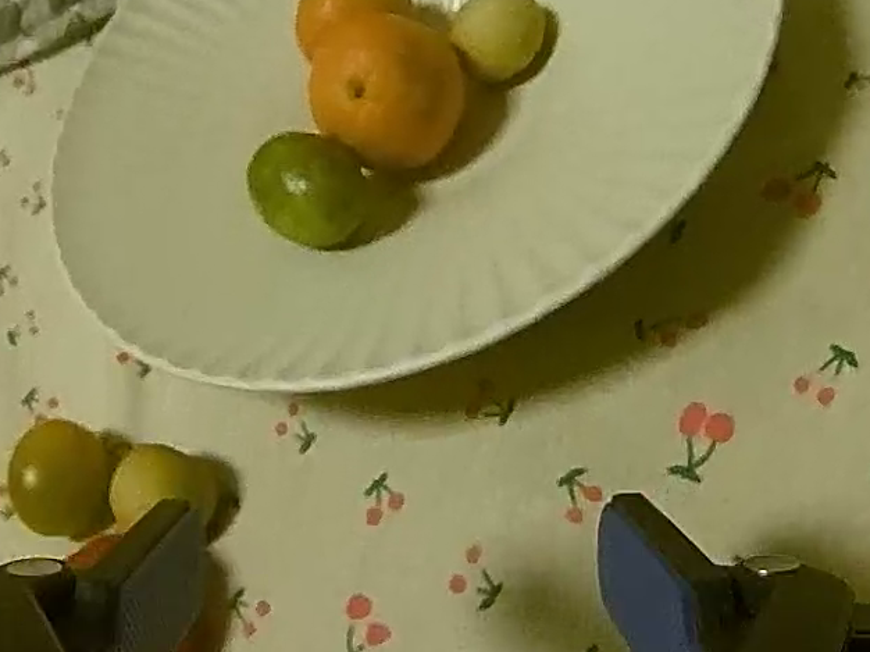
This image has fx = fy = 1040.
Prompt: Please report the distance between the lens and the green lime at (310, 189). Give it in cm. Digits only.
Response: 25.7

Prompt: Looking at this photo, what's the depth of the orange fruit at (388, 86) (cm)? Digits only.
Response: 26.0

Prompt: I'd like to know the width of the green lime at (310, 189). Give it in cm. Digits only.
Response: 3.4

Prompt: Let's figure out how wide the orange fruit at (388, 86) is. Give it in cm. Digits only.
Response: 4.3

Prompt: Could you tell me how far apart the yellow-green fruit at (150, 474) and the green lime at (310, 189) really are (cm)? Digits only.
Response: 8.1

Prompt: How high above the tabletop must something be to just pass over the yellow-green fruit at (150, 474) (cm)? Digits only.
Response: 1.8

